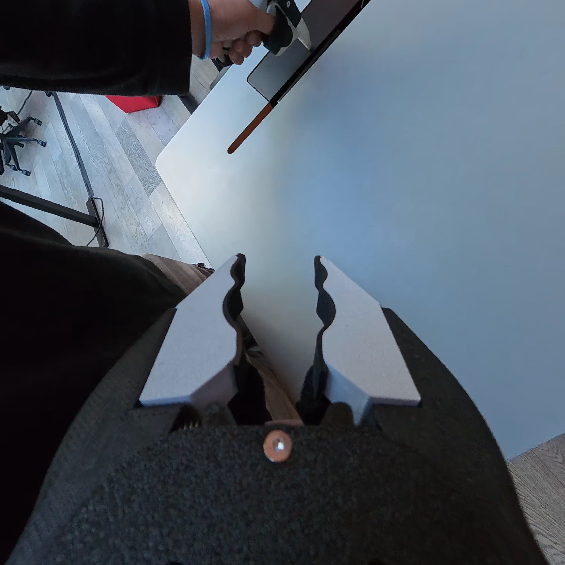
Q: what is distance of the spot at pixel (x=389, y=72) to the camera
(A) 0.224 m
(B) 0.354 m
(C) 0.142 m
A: (B)
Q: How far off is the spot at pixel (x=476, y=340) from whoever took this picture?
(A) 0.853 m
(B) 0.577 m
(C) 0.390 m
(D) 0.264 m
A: (D)
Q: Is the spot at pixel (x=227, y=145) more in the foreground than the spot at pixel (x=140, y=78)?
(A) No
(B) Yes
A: (A)
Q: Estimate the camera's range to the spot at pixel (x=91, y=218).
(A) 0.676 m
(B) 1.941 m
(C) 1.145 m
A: (B)
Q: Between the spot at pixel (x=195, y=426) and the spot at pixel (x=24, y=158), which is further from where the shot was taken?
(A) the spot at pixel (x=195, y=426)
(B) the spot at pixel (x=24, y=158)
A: (B)
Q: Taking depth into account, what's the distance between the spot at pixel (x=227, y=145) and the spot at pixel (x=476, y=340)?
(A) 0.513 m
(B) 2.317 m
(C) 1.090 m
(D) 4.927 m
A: (A)
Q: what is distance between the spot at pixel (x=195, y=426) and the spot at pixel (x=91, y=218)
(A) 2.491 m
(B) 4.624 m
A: (A)
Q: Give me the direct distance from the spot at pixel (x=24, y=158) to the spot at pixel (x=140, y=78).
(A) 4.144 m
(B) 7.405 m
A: (A)
